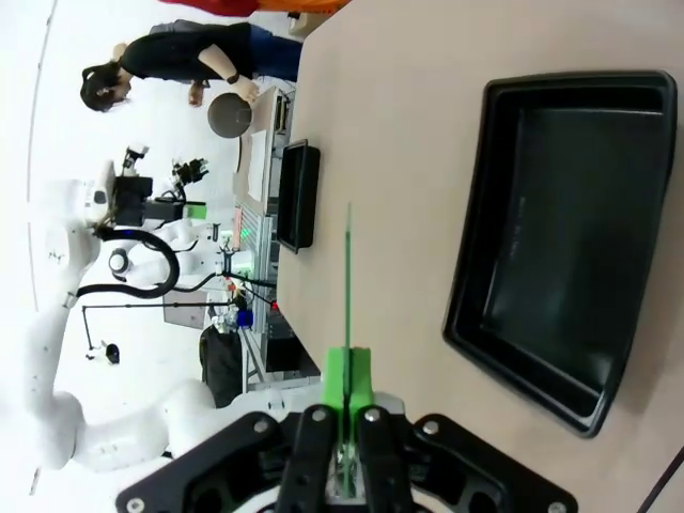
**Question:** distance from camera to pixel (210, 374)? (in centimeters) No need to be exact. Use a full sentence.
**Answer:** The distance between the lens and pixel (210, 374) is 186 cm.

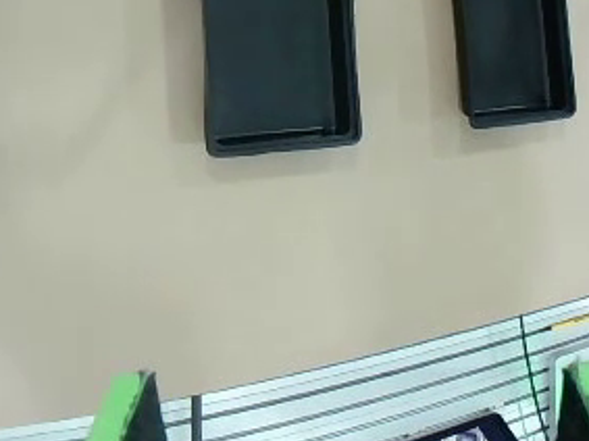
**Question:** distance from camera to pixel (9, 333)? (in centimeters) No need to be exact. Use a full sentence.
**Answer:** The distance between the lens and pixel (9, 333) is 58 cm.

